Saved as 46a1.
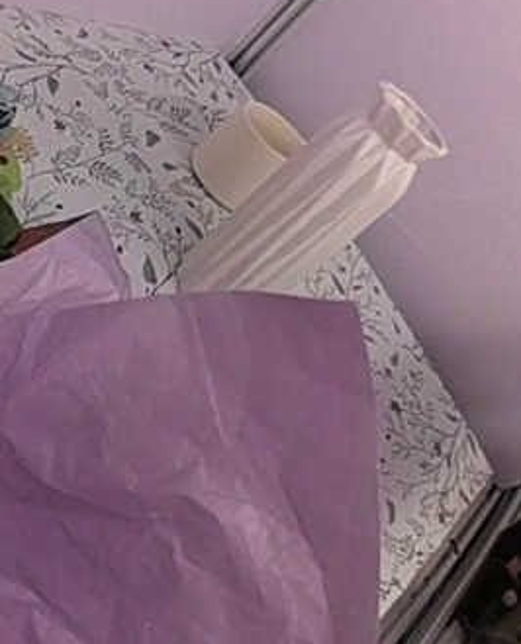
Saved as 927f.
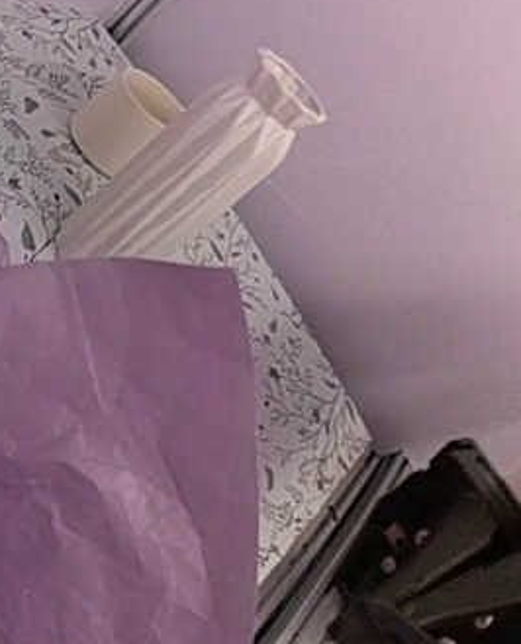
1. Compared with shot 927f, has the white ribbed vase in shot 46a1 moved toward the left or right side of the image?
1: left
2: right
2: right
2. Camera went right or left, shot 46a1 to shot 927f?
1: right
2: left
1: right
